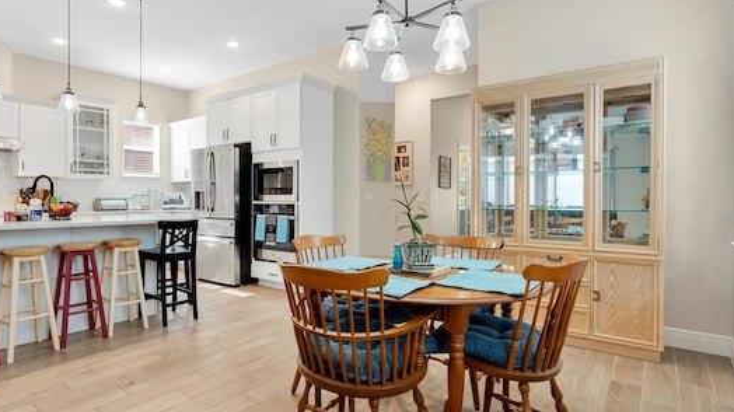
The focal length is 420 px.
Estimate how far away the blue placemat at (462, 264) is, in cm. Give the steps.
Endpoints: (432, 262), (499, 265)
Real span: about 36.7 cm
Apparent span = sqrt((499 - 432)^2 + (265 - 262)^2) = 67 px
Depth = focal length * real span / apparent span = 420 * 36.7 / 67 = 230.1 cm
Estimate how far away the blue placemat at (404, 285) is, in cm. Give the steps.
Endpoints: (388, 278), (429, 284)
Real span: about 17.6 cm
Apparent span = sqrt((429 - 388)^2 + (284 - 278)^2) = 41 px
Depth = focal length * real span / apparent span = 420 * 17.6 / 41 = 180.3 cm
